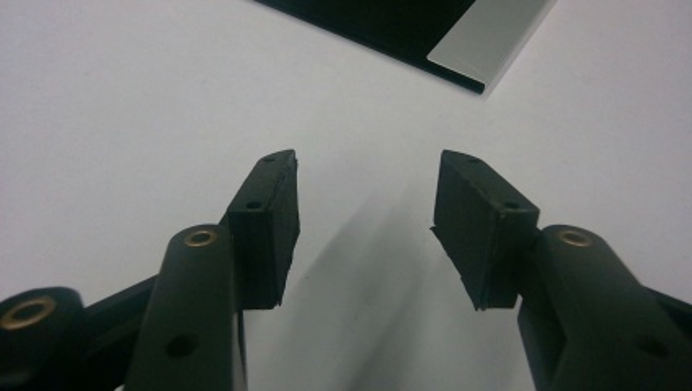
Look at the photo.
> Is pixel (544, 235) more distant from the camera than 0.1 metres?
no
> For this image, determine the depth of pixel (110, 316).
Around 6 centimetres.
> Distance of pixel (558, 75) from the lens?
Roughly 15 centimetres from the viewpoint.
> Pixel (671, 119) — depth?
Roughly 14 centimetres.
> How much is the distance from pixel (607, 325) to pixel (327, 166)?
That's roughly 10 centimetres.
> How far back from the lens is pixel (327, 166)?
Approximately 14 centimetres.
